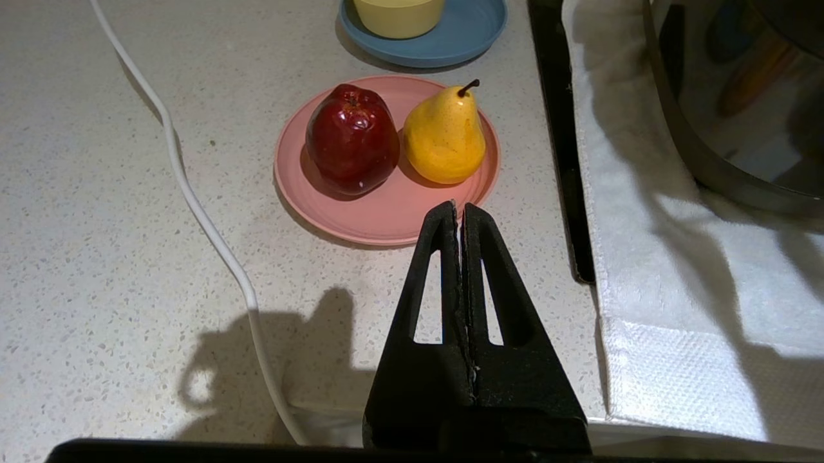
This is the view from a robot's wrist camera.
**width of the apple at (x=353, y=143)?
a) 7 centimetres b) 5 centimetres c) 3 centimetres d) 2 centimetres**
a

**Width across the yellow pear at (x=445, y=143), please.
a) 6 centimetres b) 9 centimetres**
a

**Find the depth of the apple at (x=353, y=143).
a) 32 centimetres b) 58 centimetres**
a

